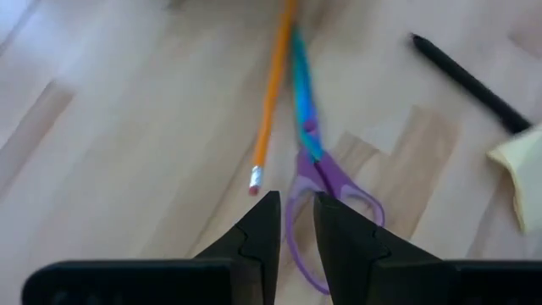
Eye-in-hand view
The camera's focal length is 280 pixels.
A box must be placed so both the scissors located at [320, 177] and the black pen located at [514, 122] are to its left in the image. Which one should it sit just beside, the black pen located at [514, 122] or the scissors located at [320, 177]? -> the black pen
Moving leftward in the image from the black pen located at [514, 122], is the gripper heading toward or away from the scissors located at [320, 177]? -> toward
